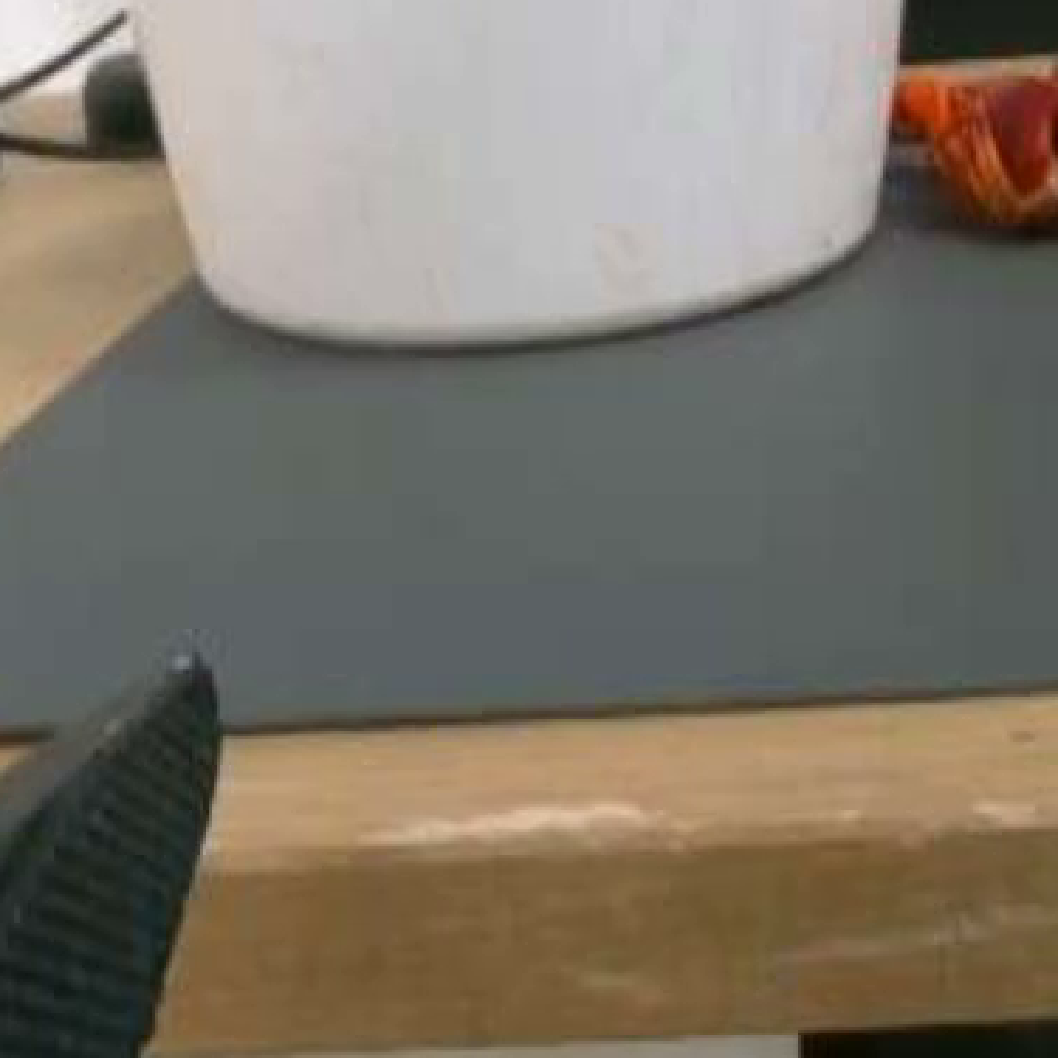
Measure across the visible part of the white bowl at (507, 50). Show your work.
Real span ~ 17.7 cm
Opposite edges: (153, 86), (902, 12)
Span in the image = sqrt((902 - 153)**2 + (86 - 12)**2) = 753 px
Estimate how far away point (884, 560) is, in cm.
20.5
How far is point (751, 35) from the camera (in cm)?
29.5
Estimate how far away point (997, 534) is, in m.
0.21
